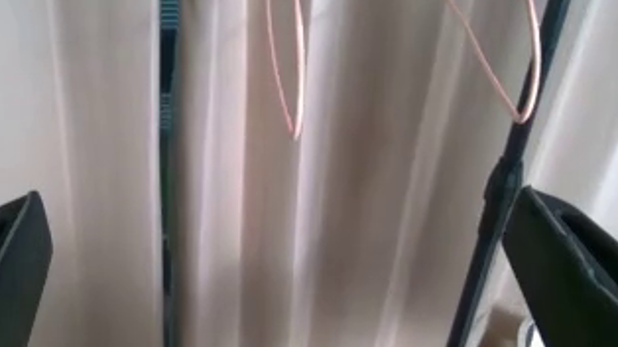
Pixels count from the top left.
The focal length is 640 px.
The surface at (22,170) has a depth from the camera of eighty-two centimetres.
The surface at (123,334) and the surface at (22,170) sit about thirty-three centimetres from each other.
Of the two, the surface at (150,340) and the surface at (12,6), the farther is the surface at (150,340).
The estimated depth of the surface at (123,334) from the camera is ninety-nine centimetres.
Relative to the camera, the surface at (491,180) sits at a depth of seventy-two centimetres.
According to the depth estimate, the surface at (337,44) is ninety centimetres from the camera.
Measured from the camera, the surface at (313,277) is one hundred twelve centimetres away.
